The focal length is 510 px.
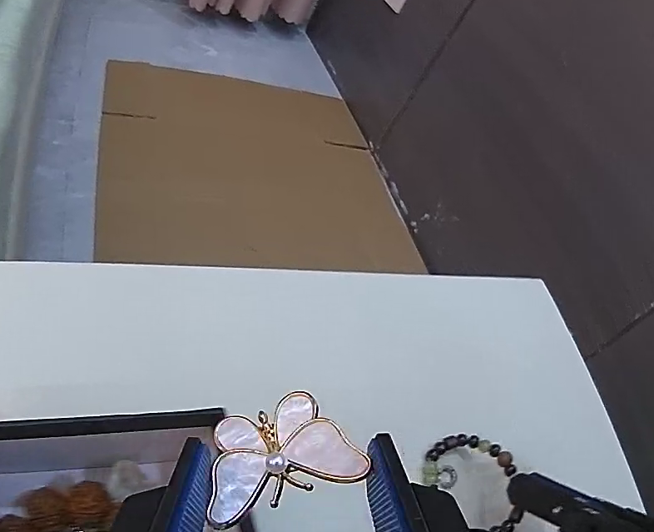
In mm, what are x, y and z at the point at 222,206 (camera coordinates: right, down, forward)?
(-204, -119, 994)

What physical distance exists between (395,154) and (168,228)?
2.030 feet

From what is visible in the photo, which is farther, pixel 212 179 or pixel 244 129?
pixel 244 129

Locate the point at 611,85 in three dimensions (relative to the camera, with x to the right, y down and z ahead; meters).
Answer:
(0.484, -0.316, 0.736)

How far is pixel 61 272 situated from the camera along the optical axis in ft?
0.82

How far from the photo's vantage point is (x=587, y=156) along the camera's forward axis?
0.79 m

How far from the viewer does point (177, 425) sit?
17.7 centimetres

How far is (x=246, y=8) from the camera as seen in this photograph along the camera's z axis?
1.48 m

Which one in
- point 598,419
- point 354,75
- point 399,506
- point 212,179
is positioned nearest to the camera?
point 399,506

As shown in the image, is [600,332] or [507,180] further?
[507,180]

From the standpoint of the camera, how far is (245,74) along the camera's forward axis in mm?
1365

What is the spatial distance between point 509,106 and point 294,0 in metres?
0.93

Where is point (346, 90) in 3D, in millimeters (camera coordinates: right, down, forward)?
(64, -526, 1471)

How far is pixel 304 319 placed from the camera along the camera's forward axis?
306 mm

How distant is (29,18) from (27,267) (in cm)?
36.7

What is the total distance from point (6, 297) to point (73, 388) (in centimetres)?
6.3

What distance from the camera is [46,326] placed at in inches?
9.01

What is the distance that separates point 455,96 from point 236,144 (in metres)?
0.51

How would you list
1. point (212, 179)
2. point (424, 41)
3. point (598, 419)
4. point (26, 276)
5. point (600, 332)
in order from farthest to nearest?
point (424, 41) > point (212, 179) > point (600, 332) > point (598, 419) > point (26, 276)

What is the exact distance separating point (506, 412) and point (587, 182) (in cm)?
60.6

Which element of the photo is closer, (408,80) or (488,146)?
(488,146)

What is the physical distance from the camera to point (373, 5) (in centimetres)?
135.5

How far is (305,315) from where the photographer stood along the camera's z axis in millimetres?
308
